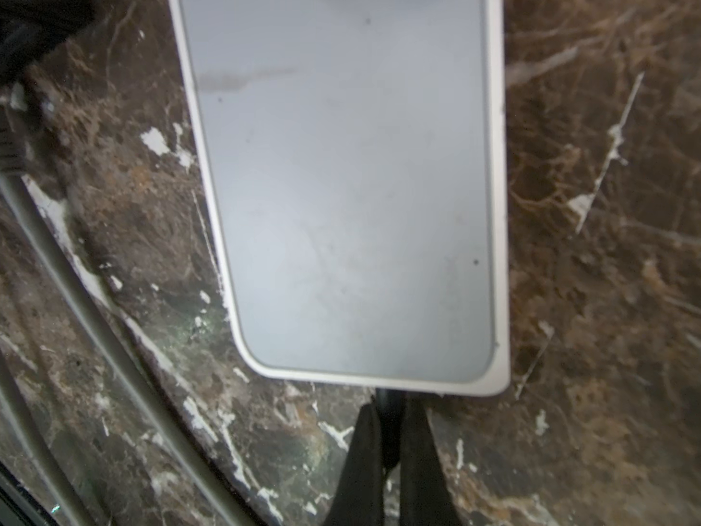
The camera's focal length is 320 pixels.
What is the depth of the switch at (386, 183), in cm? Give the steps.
Actual span ≈ 6.8 cm
Edge pixels: (207, 204), (506, 169)
Apparent span = √((506 - 207)² + (204 - 169)²) = 301 px
Distance from the camera = focal length × actual span / apparent span = 320 × 6.8 / 301 = 7.2 cm
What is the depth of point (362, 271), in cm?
7.1
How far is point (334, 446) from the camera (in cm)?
11.4
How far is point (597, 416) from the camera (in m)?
0.09
